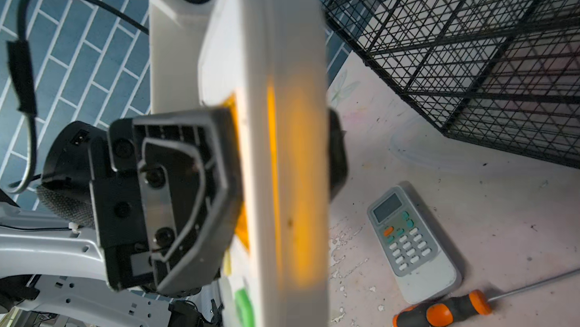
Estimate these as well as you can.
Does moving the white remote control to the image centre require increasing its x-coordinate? No
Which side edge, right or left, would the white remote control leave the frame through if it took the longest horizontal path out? Left
